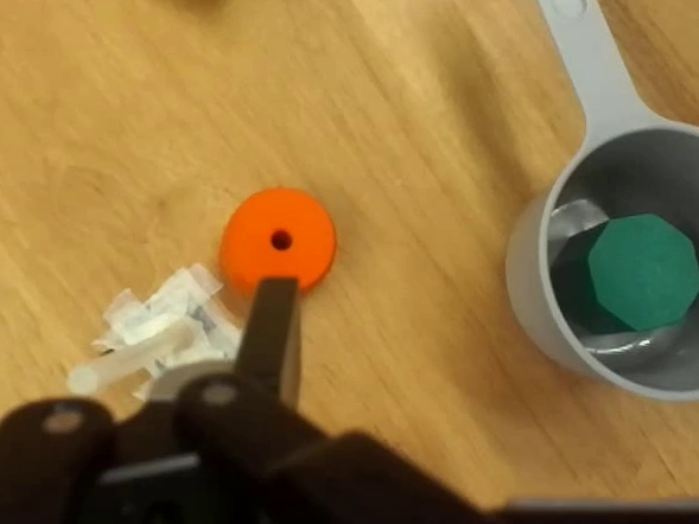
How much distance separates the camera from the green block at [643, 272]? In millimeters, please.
279 millimeters.

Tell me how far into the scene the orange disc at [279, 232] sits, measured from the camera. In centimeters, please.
29.4 centimeters.

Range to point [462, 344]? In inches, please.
12.4 inches.

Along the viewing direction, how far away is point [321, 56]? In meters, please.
0.319 meters.

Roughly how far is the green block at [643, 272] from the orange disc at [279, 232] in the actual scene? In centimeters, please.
12.0 centimeters.

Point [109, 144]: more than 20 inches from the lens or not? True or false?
False.

